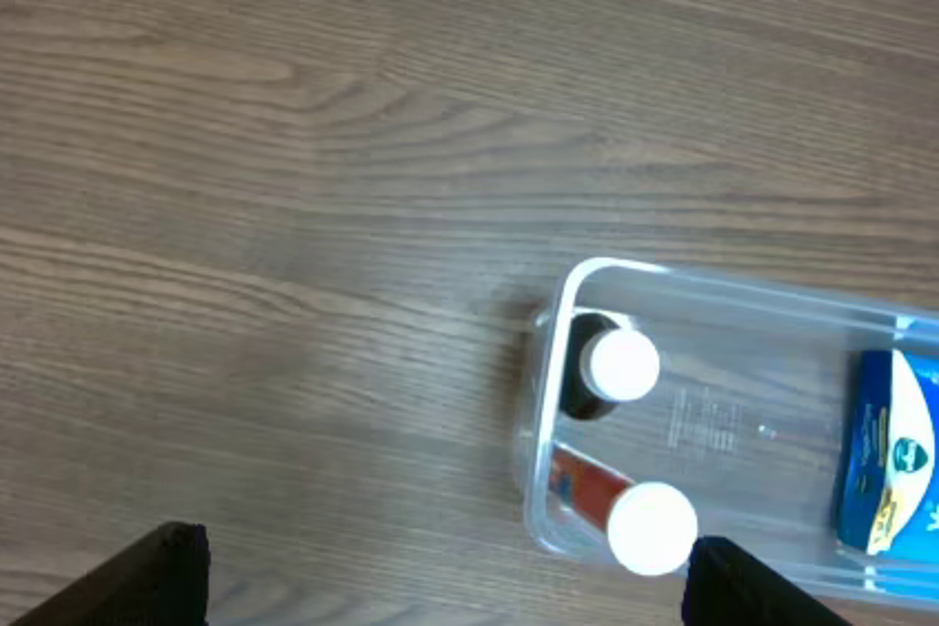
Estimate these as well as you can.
the white cap @ (651, 529) depth: 26.7 centimeters
the container @ (731, 436) depth value: 41.9 centimeters
lateral correction for the container @ (731, 436): right
lateral correction for the white cap @ (651, 529): right 7.7 centimeters
